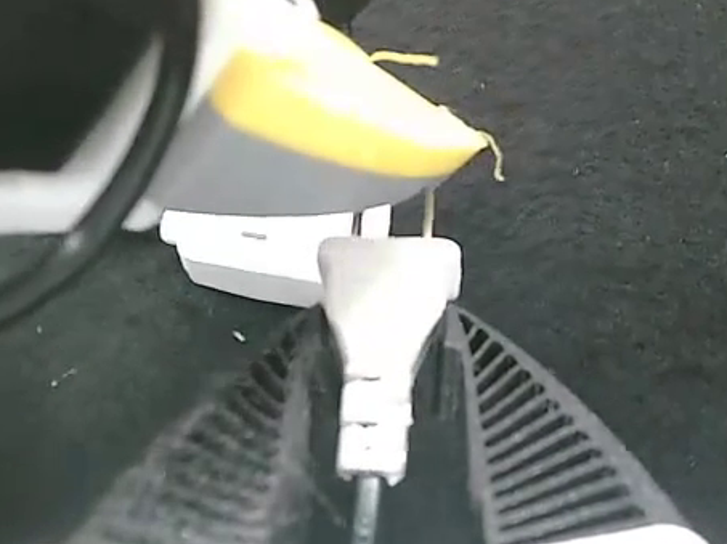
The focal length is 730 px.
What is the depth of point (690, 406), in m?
0.195
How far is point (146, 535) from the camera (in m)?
0.080
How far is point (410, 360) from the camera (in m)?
0.116
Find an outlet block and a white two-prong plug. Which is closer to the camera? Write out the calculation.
Outlet block: at (255, 254), depth ≈ 17.7 cm
White two-prong plug: at (385, 296), depth ≈ 12.0 cm
Depths: 12.0 < 17.7
Closer: white two-prong plug
